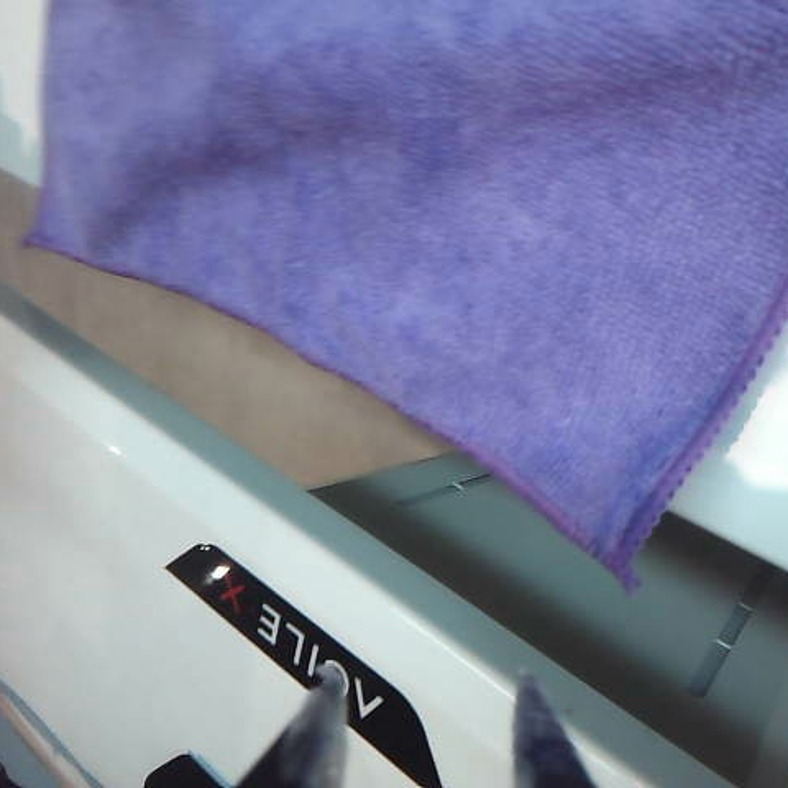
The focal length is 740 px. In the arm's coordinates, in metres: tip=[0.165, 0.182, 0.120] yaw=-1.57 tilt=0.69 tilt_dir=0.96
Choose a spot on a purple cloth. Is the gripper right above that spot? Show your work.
Purple cloth: pixel (544, 220)
Spot straight below the gripper: (695, 502)
Gap right in the image ≈ -0.039 m
Gap up in the image ≈ 0.063 m
Image right, in the arm's axes = (cos(yaw), sin(yaw)) = (cos(-1.57), sin(-1.57)) = (0.001, -1.000)
Image up, in the arm's axes = (-sin(yaw), cos(yaw)) = (1.000, 0.001)
Move = gap right × image right + gap up × image up = -0.039 × (0.001, -1.000) + 0.063 × (1.000, 0.001) = (0.063, 0.039) m
New position = tip + move = (0.165, 0.182) + (0.063, 0.039) = (0.228, 0.221) m
Length of the move = √(0.063² + 0.039²) = 0.074 m
Lined up (within 0.02 m)? 0.074 ≥ 0.02, so no
